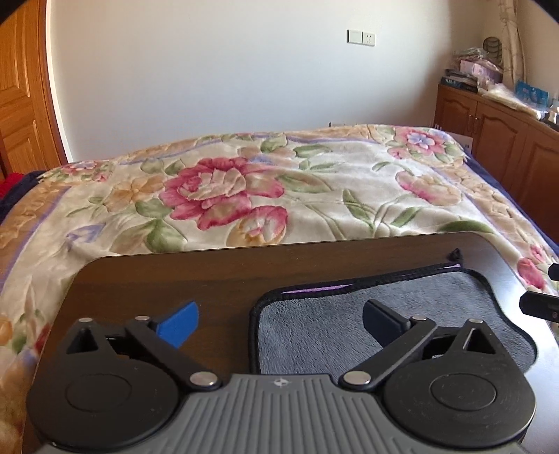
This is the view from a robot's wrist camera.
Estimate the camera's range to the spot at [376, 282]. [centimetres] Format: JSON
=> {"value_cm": 27.7}
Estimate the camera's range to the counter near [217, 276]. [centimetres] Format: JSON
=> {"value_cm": 30.0}
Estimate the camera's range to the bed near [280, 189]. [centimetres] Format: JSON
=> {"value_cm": 49.2}
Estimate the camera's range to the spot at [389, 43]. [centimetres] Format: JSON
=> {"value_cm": 107.8}
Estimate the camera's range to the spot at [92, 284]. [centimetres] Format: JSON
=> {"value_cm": 28.3}
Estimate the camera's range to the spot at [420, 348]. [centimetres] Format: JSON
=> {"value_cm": 7.5}
